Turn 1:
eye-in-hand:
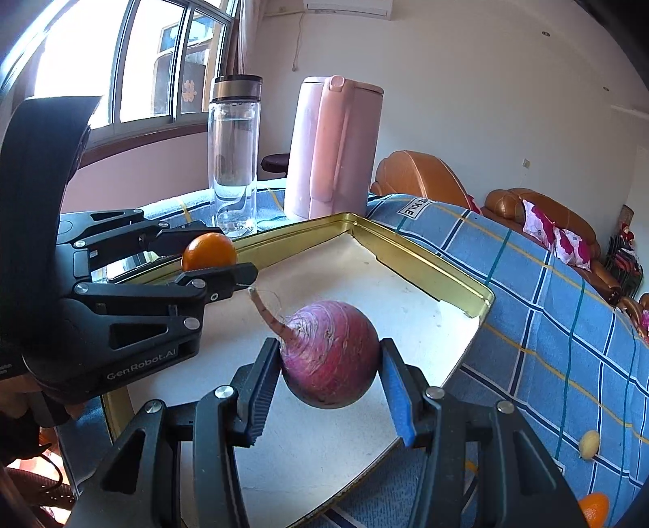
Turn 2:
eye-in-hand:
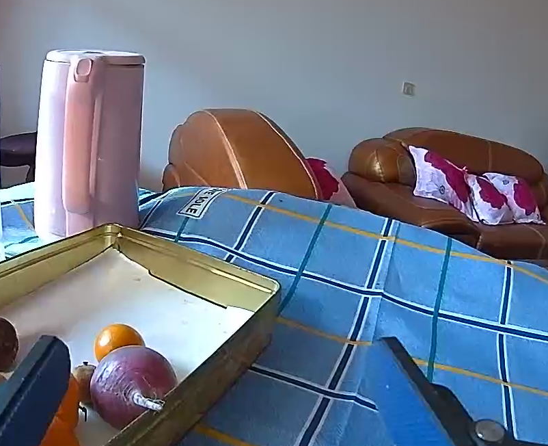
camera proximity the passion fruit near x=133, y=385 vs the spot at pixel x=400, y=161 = passion fruit near x=133, y=385
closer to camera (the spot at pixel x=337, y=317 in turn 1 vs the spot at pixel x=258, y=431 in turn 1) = spot at pixel x=258, y=431 in turn 1
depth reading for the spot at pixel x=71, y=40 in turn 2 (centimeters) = 208
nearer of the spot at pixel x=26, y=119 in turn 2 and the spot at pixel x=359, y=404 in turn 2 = spot at pixel x=359, y=404 in turn 2
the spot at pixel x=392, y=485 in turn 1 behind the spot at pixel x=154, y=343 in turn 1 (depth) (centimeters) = 3
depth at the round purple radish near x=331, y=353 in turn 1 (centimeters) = 9
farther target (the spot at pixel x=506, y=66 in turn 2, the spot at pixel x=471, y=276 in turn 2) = spot at pixel x=506, y=66 in turn 2
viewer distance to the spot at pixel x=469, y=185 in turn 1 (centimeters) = 211
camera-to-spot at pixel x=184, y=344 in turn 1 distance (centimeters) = 9
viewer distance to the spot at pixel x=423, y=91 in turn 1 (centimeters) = 167
